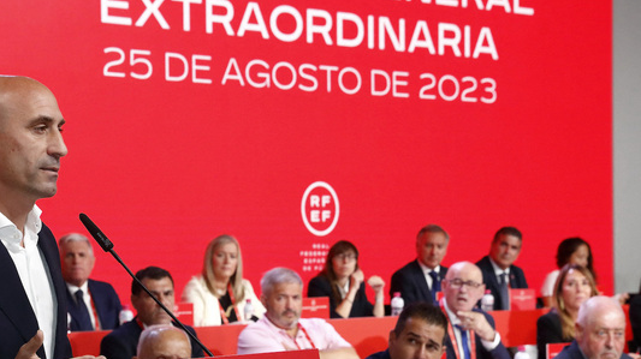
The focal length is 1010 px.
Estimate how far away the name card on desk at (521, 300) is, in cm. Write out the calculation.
Endpoints: (509, 299), (536, 299)
Actual span: about 18.5 cm
Span in the image = 536 - 509 = 27 px
Distance from the camera = focal length * actual span / span in the image = 1010 * 18.5 / 27 = 692.0 cm
